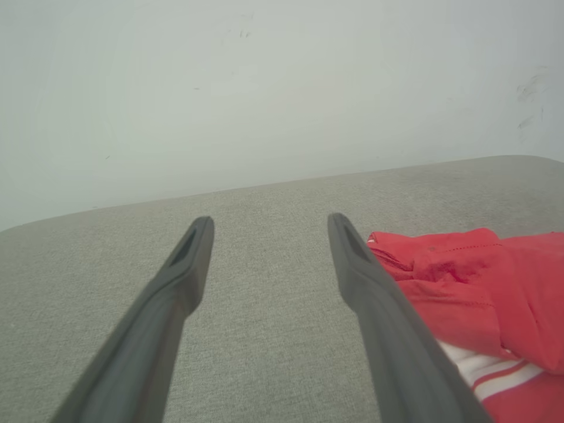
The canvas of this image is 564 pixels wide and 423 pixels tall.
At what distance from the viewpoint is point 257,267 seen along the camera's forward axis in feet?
1.011

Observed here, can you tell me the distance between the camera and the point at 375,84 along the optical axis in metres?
0.638

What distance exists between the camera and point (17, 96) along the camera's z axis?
523 mm

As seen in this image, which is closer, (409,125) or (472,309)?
(472,309)

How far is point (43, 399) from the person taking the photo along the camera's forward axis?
20.4 centimetres

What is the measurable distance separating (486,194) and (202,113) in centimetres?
53.9

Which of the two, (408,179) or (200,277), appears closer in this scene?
(200,277)

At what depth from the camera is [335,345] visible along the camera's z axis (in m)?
0.232

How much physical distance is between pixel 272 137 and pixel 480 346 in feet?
1.814

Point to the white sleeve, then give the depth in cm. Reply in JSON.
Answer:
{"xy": [491, 373], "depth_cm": 18.9}

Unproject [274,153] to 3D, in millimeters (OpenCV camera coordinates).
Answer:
(-18, -136, 669)

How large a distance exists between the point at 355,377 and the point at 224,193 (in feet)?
1.173

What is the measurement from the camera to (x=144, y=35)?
51.8cm

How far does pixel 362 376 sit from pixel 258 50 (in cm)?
57.8

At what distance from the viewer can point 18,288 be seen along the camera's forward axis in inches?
12.16

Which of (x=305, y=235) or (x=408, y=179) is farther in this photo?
(x=408, y=179)

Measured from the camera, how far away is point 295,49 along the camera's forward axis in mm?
576

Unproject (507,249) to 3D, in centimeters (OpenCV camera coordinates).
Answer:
(18.3, 3.1, 22.7)
